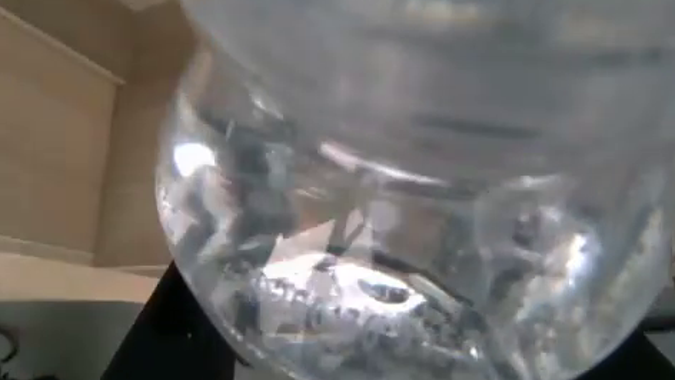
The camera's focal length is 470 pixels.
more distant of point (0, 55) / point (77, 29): Point (77, 29)
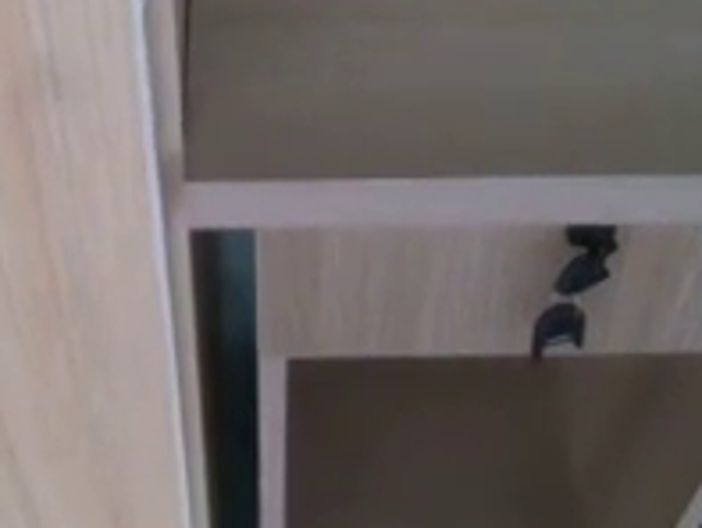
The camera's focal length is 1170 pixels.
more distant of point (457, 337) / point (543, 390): Point (543, 390)
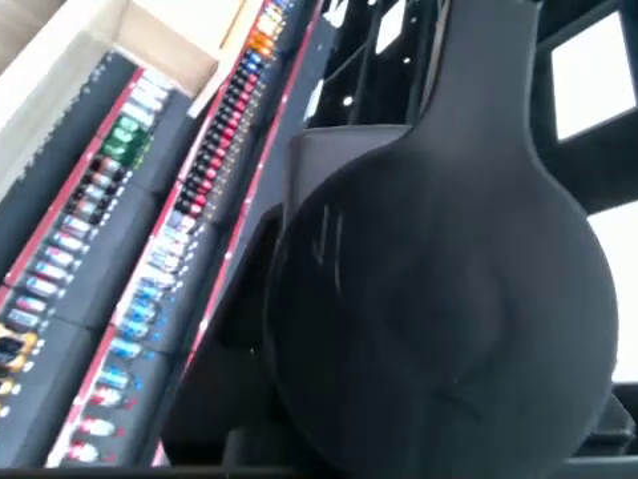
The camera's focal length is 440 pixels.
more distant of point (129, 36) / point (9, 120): Point (129, 36)
